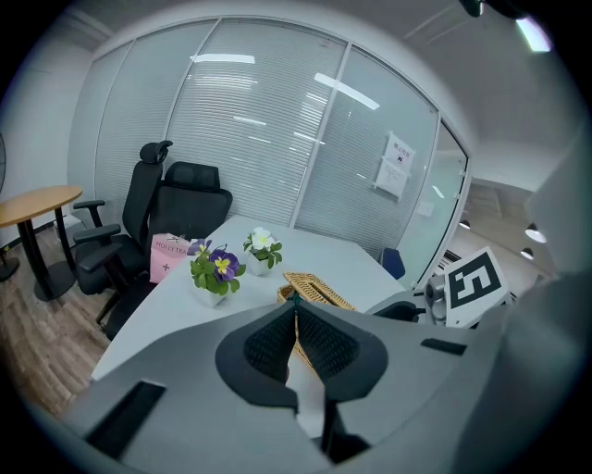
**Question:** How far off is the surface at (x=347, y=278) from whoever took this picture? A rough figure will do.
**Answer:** approximately 0.57 m

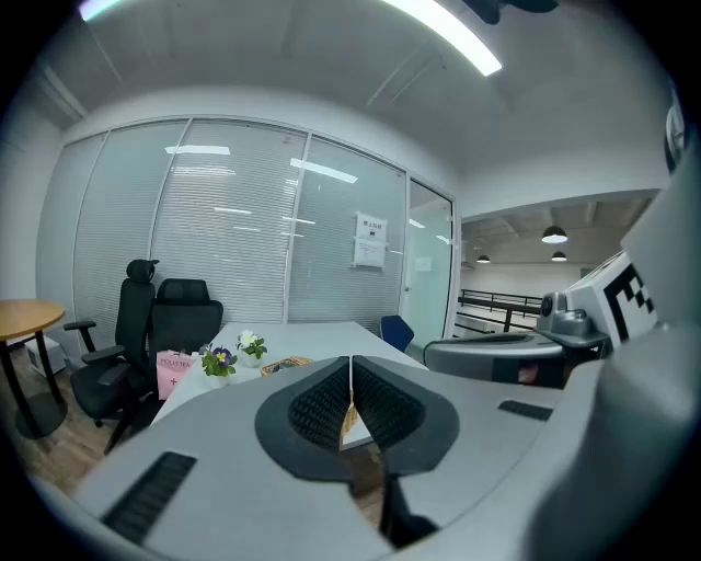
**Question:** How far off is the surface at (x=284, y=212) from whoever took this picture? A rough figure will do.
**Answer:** approximately 1.17 m

